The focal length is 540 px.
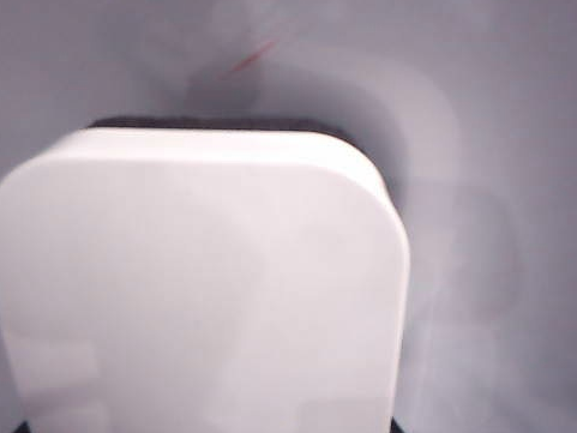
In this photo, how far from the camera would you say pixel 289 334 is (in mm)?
83

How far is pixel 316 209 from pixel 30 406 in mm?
57

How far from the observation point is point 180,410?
0.291 feet

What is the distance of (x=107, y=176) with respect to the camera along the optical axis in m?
0.072

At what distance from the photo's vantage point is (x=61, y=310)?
0.265ft

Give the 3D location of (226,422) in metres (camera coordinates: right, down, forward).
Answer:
(-0.010, 0.034, 0.090)

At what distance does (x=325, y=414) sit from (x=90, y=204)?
0.164 feet

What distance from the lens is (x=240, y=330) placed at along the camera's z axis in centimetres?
8.3

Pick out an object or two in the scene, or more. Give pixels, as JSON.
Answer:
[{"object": "writing", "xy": [254, 55]}]

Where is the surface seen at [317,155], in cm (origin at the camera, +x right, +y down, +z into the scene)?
(0.4, -0.8, 7.5)

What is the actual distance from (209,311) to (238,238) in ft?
0.043

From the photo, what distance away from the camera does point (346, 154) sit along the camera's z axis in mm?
79

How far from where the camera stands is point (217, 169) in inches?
2.86

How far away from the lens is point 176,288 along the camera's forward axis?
0.263 feet
